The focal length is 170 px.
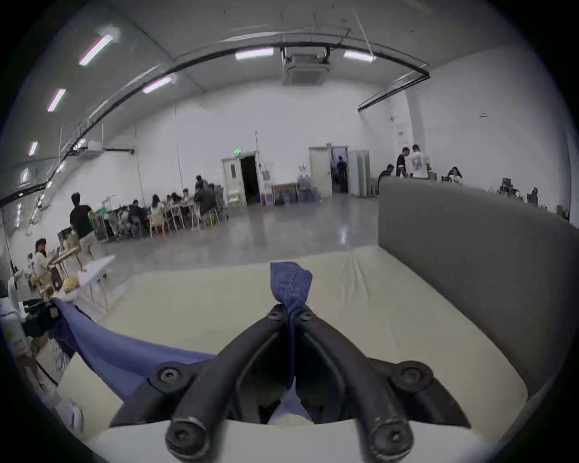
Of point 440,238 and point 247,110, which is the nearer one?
point 440,238

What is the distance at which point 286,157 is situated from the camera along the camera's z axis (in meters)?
6.350

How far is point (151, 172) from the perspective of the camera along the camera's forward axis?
230.48 inches

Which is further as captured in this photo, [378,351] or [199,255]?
[199,255]

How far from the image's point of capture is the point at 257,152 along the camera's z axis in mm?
6171

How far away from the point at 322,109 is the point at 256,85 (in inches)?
113.55

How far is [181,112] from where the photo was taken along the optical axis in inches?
205.15

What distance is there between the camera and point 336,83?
5373mm

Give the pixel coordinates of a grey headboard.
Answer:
[469, 249]

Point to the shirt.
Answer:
(290, 282)

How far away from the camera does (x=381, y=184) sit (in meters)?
1.027

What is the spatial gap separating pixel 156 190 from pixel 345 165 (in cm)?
862.5

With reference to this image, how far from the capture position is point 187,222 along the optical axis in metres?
5.063

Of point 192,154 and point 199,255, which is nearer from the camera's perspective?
point 199,255

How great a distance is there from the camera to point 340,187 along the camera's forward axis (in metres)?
7.321

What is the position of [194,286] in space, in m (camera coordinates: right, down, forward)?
(-0.603, 0.351, 0.950)

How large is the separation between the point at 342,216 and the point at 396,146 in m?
5.534

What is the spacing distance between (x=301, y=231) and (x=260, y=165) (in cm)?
416.7

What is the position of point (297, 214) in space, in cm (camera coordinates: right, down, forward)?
(22.8, -46.1, 464.1)
